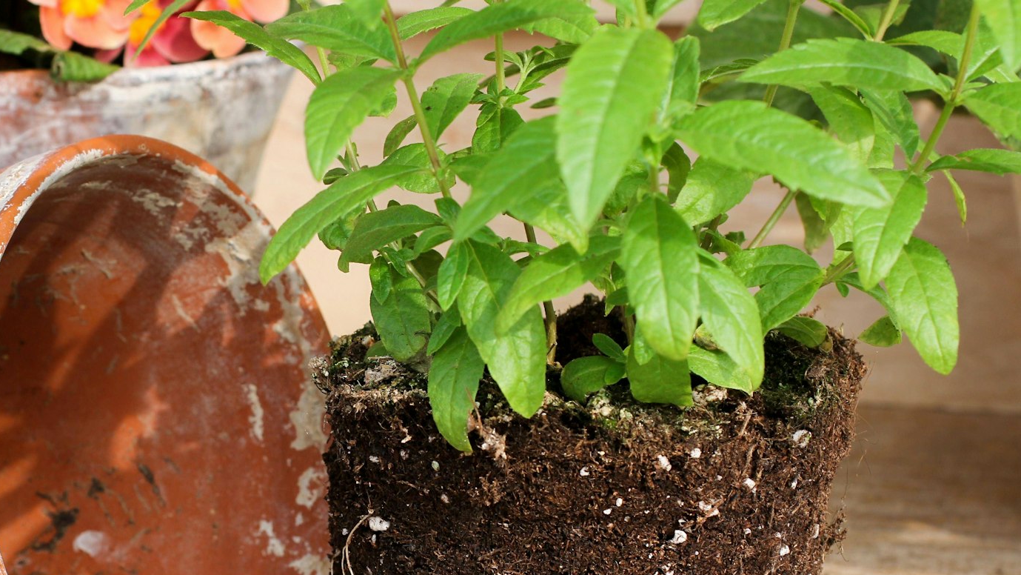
Input: Work out how far the green leaf at (780, 150) is from the camera's viewpoint. (Unit: cm)
Output: 34.2
Input: Measure how much further back the point at (686, 489) is relative to the point at (627, 56). (Unit: cm)
Output: 5.9
Input: Quick one: depth of the point at (211, 283)? (Unit: cm)
Output: 49.2
